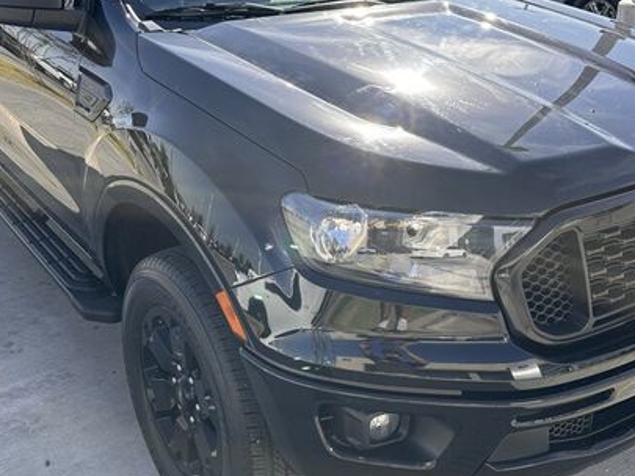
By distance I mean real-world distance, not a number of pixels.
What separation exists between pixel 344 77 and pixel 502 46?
0.64m

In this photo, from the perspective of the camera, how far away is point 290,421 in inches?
77.6

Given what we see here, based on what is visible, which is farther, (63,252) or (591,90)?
(63,252)

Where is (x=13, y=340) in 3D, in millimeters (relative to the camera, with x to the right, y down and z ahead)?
(-1265, 425, 3572)

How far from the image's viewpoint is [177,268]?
230cm

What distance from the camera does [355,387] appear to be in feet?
6.19

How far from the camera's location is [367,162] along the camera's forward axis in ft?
6.16

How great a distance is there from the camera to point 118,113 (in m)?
2.51

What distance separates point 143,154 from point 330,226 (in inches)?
29.5

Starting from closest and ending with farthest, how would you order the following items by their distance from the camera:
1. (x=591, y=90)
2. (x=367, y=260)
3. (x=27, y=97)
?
1. (x=367, y=260)
2. (x=591, y=90)
3. (x=27, y=97)

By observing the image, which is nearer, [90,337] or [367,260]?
[367,260]

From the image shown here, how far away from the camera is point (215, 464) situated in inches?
92.6

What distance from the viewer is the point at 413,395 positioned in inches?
74.0

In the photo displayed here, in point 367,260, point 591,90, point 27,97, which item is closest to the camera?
point 367,260

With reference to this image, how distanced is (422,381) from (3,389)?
6.49 ft

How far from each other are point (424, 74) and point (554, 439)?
1.01 metres

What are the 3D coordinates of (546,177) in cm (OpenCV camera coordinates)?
(51, -13, 187)

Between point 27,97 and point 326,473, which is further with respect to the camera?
point 27,97

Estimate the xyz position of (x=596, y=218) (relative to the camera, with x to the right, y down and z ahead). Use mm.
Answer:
(634, -45, 1907)

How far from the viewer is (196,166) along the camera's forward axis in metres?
2.14

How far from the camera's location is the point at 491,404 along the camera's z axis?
1.87 m

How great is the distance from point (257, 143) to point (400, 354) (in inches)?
23.6

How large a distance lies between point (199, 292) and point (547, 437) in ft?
3.05
